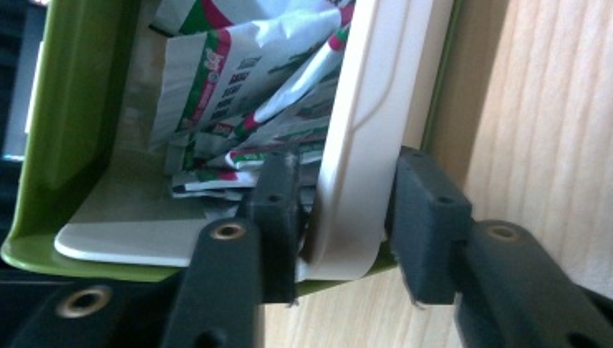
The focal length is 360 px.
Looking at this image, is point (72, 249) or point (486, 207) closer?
point (72, 249)

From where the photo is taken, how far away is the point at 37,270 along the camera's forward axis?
8.0 cm

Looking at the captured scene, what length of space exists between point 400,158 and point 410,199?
0.014m

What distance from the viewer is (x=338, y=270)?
0.092 metres

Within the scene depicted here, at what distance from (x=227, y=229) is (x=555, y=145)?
92 millimetres

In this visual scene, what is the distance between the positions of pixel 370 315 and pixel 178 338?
0.131 m

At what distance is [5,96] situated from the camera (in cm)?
155.6

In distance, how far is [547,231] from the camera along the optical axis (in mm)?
98

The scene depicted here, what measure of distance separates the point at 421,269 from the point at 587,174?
54mm

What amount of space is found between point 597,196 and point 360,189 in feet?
0.195

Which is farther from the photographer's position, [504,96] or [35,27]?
[35,27]

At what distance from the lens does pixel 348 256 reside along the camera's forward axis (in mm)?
92

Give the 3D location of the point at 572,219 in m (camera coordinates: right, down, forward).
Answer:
(0.070, 0.012, 0.093)

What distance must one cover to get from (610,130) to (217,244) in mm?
98

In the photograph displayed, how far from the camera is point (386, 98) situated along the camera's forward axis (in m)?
0.090

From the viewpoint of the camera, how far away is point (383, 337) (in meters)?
0.153

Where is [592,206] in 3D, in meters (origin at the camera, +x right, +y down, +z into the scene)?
(0.072, 0.008, 0.089)

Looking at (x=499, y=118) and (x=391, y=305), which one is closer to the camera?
(x=499, y=118)

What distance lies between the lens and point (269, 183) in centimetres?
8.6

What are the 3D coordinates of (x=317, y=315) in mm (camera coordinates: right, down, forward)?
(6, 81, 206)

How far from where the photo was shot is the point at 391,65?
0.090m

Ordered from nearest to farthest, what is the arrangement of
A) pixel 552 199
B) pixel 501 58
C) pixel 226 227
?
1. pixel 226 227
2. pixel 552 199
3. pixel 501 58

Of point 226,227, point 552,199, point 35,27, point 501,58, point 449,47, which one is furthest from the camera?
point 35,27
